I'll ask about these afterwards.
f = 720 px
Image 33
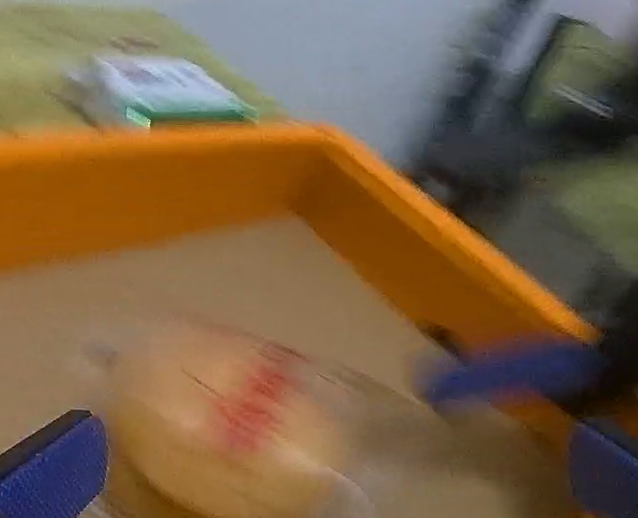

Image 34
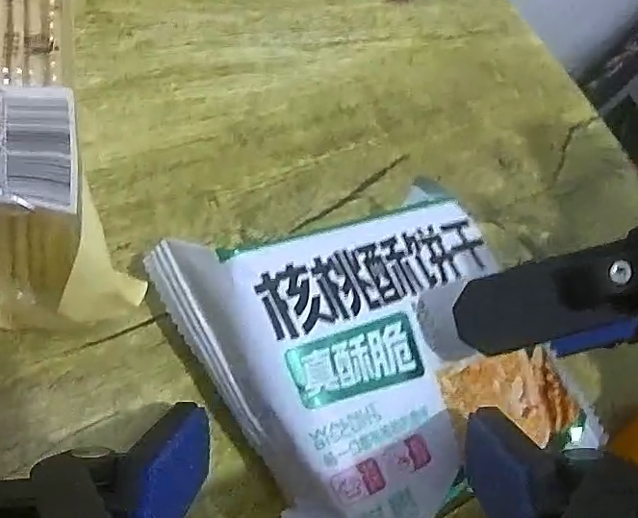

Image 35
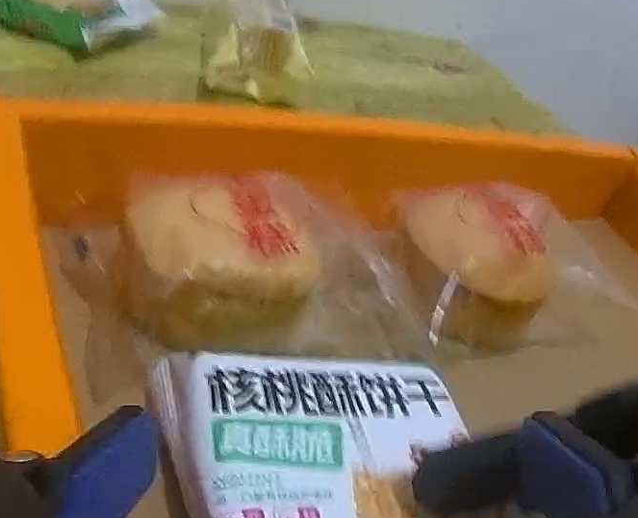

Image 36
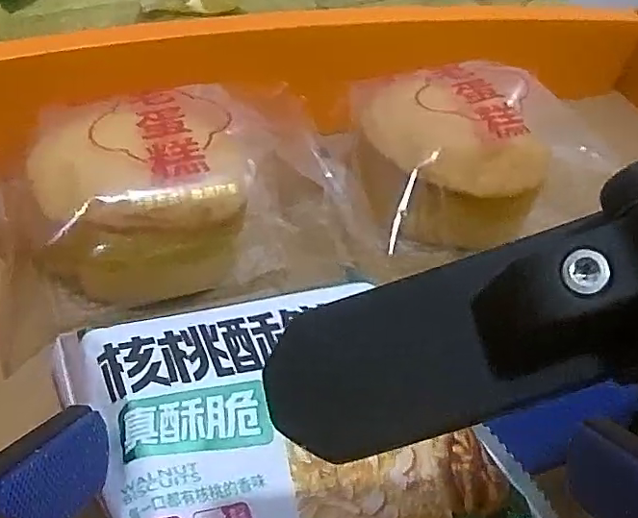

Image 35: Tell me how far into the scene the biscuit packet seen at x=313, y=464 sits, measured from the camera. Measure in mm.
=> 176
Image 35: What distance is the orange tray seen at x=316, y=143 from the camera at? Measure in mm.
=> 303
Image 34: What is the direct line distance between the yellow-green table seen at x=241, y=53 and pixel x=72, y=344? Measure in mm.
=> 123
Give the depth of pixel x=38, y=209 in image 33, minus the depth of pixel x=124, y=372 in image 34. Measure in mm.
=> 89
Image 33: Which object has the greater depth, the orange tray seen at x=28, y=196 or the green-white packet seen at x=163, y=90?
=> green-white packet
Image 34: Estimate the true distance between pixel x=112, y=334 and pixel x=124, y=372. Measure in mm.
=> 10
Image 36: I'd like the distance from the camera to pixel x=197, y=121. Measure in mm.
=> 217
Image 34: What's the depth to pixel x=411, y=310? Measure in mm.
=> 165
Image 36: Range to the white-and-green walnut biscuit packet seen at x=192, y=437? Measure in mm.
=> 144
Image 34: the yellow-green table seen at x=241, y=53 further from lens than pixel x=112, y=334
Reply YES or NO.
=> YES
